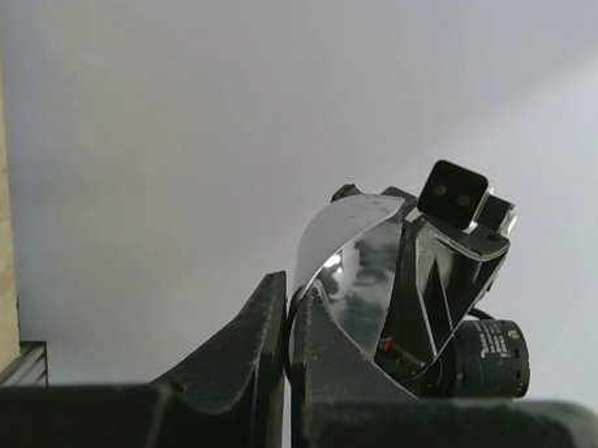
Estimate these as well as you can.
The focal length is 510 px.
Operator: i need the depth for the spot at (199,334)
I need it in metres.
Robot: 0.798m
Operator: How far is the spot at (242,400) from the spot at (199,334), in metres?
Robot: 0.763m
Operator: Is the spot at (308,328) set back farther from the camera than the spot at (179,85)? (yes/no)
Robot: no
